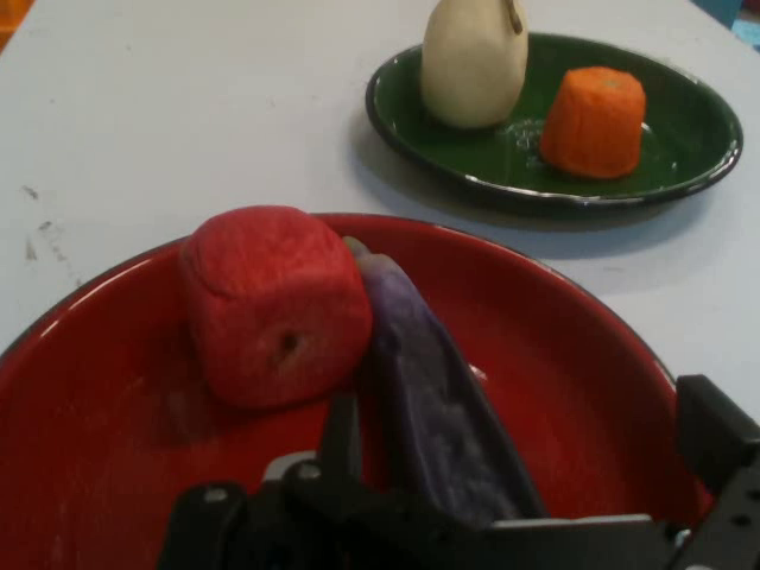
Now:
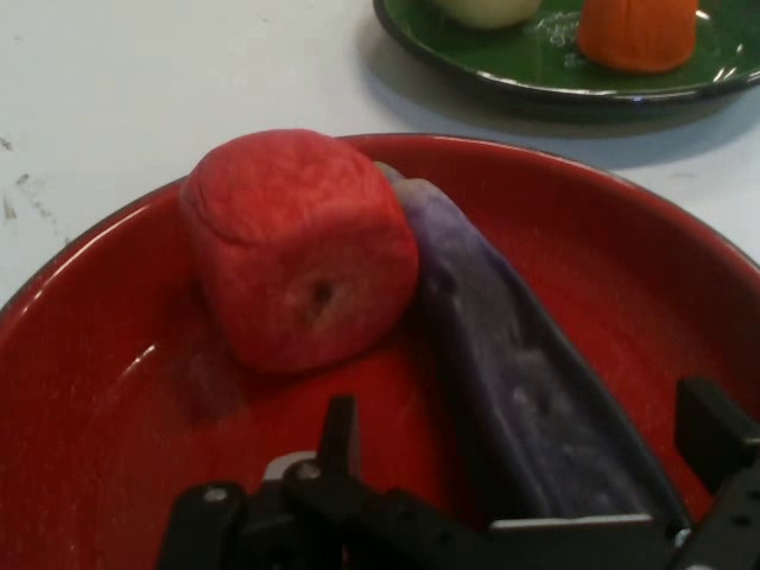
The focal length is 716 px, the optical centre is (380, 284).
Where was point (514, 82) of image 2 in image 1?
[475, 179]
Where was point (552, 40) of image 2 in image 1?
[519, 144]
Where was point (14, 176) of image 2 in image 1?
[38, 222]
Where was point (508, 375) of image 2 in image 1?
[433, 422]
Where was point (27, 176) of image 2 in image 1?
[49, 223]
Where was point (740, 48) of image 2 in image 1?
[675, 164]
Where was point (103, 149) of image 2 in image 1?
[118, 206]
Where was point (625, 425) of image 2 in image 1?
[519, 468]
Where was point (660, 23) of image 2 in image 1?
[607, 138]
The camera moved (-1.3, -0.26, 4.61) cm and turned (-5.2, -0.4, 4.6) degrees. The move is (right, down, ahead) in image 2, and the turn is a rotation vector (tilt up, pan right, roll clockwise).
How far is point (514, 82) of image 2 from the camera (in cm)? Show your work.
In image 1: (475, 179)
Lens distortion: small
With the camera's turn undone = (475, 179) rotated by (5.2, 0.4, -4.6) degrees = (470, 104)
Shift in x = 470 − 514 = -44 px
Pixels from centre = 470 − 380 = 90 px
Depth = (focal length × move right − pixels from centre × move ahead) / shift = (716 × (-1.3) − 90 × 4.61) / (-44) = (-930.8 − 414.9) / (-44) = -1345.7 / (-44) = 30.6 cm
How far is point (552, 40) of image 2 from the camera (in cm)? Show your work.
In image 1: (519, 144)
Lens distortion: small
With the camera's turn undone = (519, 144) rotated by (5.2, 0.4, -4.6) degrees = (513, 64)
Shift in x = 513 − 552 = -39 px
Pixels from centre = 513 − 380 = 133 px
Depth = (focal length × move right − pixels from centre × move ahead) / shift = (716 × (-1.3) − 133 × 4.61) / (-39) = (-930.8 − 613.13) / (-39) = -1543.93 / (-39) = 39.6 cm
